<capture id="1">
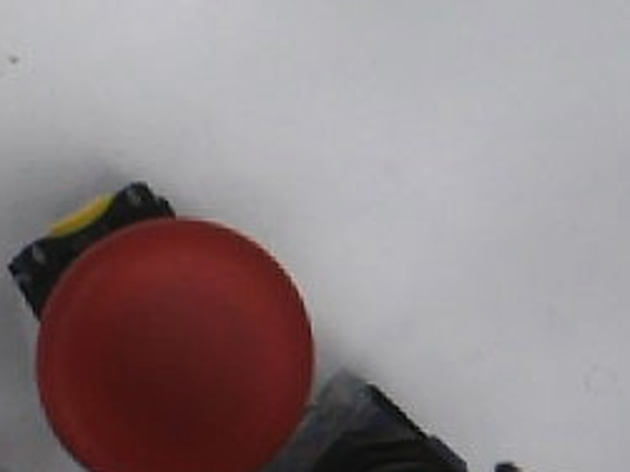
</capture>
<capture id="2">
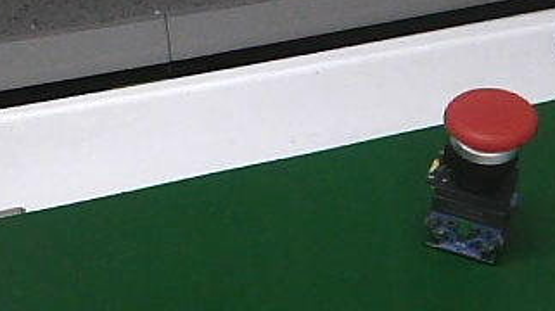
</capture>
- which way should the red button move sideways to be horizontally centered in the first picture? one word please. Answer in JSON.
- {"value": "right"}
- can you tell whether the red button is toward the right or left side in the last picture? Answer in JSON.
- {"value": "right"}
